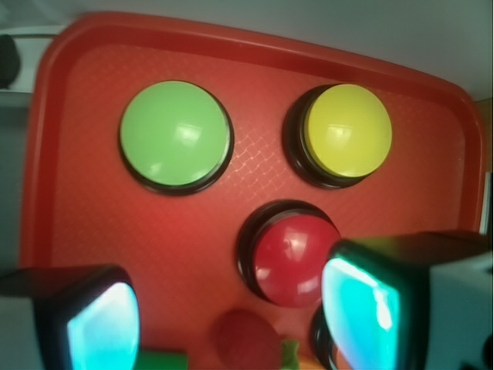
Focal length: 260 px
Q: Let me know whether the green button seen at (175, 132) exceeds 200 mm in width.
(1) No
(2) Yes
A: (1) No
Q: i need the depth for the yellow button seen at (347, 125)
(1) 181 mm
(2) 385 mm
A: (1) 181 mm
